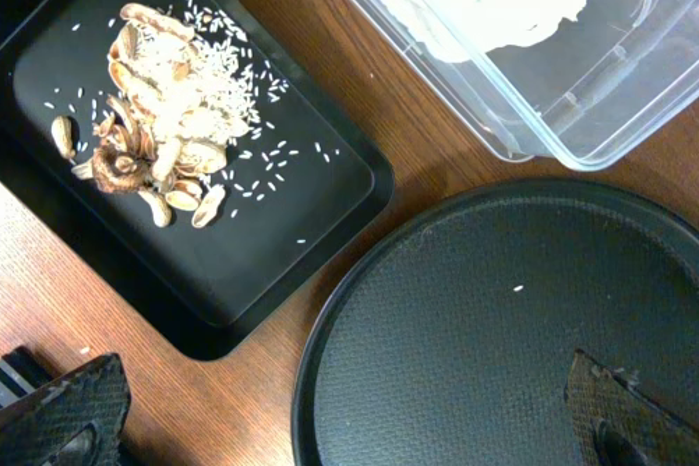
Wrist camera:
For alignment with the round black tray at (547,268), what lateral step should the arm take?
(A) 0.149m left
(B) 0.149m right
(B) 0.149m right
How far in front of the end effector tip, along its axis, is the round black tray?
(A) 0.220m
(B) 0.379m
(A) 0.220m
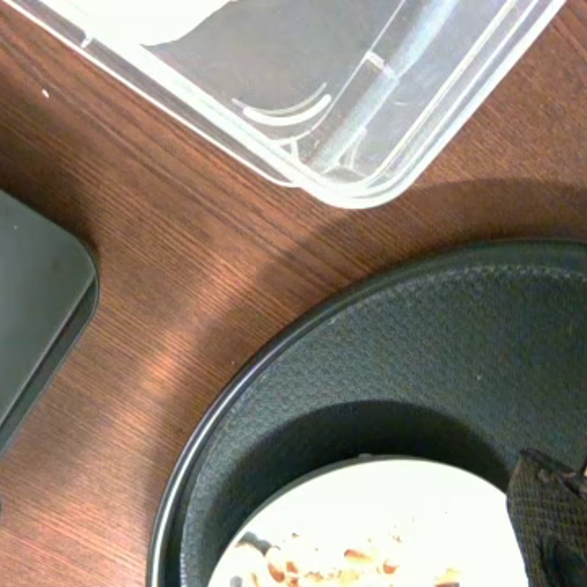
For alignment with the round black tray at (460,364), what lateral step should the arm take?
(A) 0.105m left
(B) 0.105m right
(B) 0.105m right
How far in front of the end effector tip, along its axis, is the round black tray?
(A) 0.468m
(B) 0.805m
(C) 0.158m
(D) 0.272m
(C) 0.158m
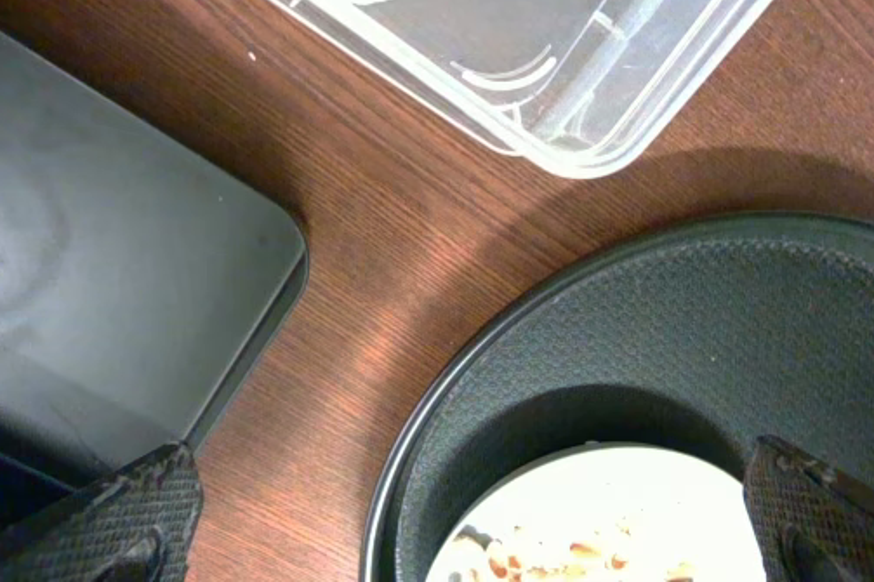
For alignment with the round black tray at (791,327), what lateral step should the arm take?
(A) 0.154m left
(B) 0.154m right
(B) 0.154m right
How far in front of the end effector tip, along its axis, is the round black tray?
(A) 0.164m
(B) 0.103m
(A) 0.164m
